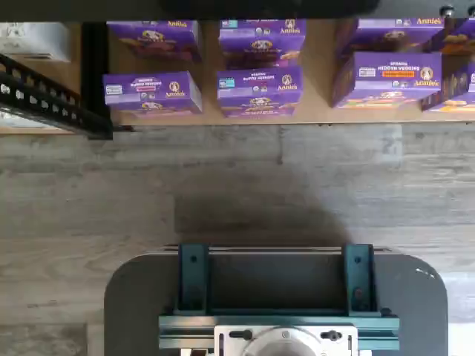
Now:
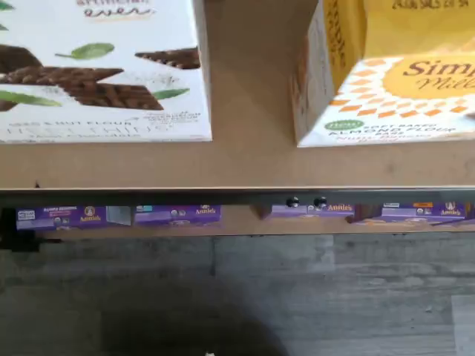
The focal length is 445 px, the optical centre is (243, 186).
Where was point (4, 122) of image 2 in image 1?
out of view
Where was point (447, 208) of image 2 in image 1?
out of view
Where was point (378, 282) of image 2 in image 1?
[446, 173]
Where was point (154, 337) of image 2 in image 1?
[225, 221]
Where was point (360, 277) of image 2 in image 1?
[427, 168]
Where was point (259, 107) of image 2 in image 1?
out of view
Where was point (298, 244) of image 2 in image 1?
[366, 135]
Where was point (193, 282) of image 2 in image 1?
[260, 171]
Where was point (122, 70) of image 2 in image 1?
out of view
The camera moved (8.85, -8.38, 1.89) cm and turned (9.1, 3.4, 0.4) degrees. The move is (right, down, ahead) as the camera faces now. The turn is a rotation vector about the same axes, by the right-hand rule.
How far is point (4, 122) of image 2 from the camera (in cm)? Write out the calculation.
Match in image 1: out of view, so can't triangulate
Depth ≈ 22.1 cm
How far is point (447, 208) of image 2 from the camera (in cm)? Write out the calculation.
Match in image 1: out of view, so can't triangulate
Depth ≈ 73.9 cm
